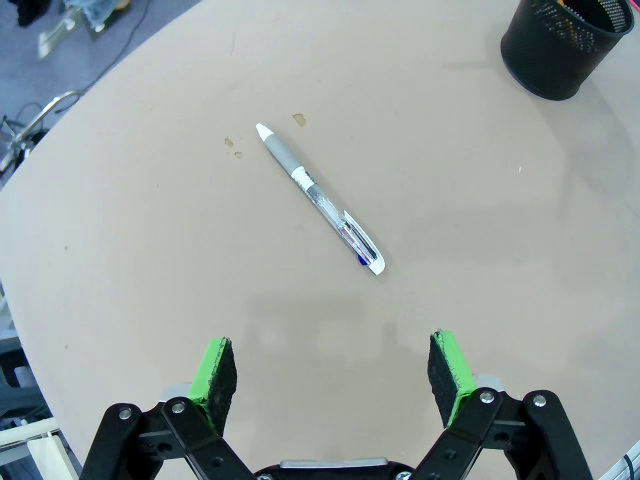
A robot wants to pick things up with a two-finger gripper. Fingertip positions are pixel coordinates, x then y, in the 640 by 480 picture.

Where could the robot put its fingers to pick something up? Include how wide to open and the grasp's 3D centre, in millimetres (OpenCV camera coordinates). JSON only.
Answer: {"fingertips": [[297, 208], [332, 179]], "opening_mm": 32, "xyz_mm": [-3, -36, 252]}

